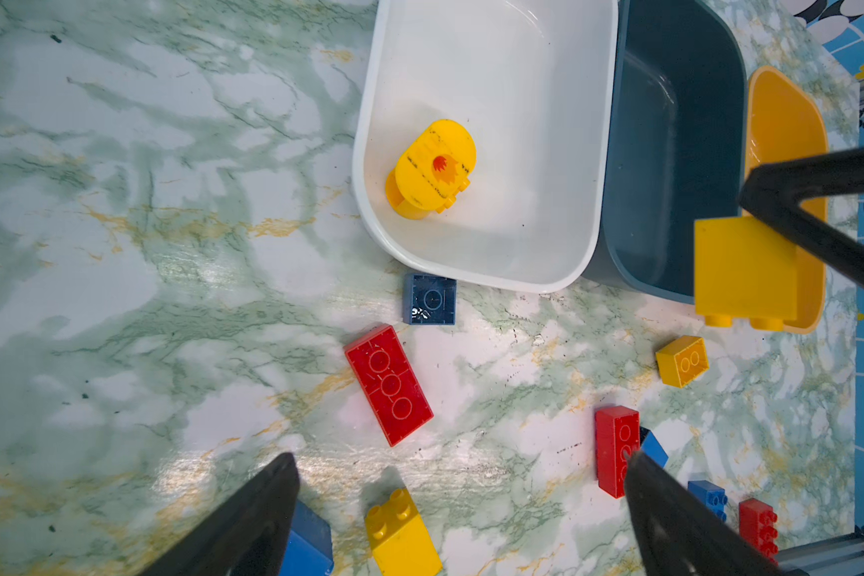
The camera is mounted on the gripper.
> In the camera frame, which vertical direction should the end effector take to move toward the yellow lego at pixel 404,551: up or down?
down
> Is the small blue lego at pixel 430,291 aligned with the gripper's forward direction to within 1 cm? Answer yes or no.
no
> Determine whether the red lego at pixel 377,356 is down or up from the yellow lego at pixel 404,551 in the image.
up
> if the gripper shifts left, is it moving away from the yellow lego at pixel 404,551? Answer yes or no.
no
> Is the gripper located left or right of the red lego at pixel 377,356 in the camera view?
right
